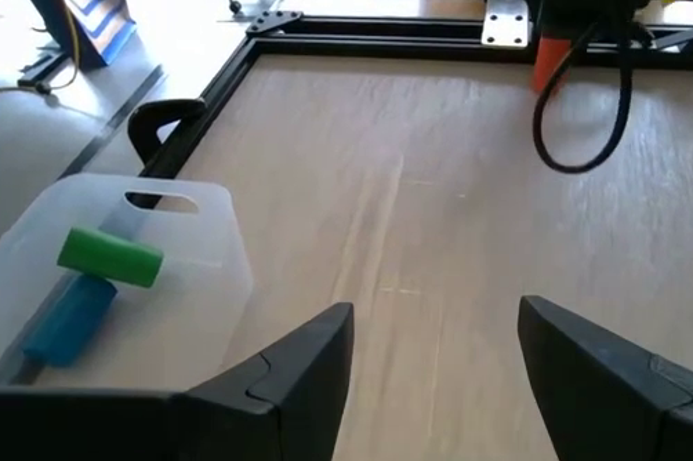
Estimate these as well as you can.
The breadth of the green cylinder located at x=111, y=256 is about 3 centimeters.
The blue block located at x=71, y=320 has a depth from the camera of 30 centimeters.
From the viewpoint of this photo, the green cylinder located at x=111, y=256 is 31 centimeters away.
